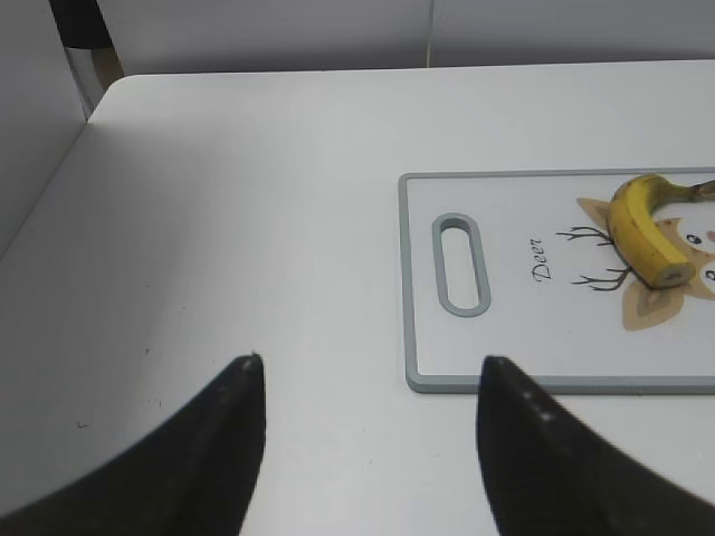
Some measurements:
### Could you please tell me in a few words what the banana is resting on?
On the cutting board

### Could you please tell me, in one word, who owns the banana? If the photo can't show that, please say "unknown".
Unknown

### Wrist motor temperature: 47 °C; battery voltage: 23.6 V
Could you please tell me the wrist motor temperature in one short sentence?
The wrist motor temperature is 47 °C.

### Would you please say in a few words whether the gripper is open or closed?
The gripper is open

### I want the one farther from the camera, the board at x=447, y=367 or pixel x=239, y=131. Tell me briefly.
Looking at the board at x=447, y=367 and pixel x=239, y=131, the one further back is pixel x=239, y=131.

